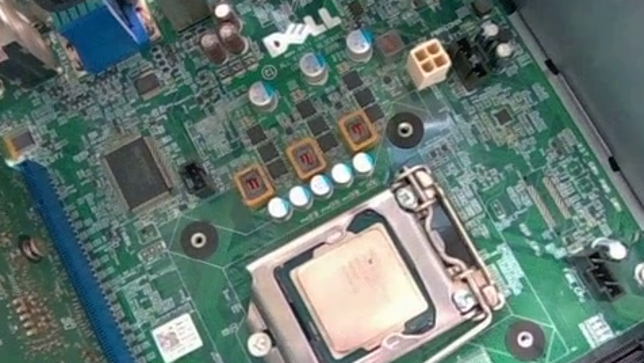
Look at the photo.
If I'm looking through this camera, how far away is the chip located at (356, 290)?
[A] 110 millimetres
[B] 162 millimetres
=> B
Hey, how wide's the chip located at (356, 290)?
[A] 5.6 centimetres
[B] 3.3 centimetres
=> B
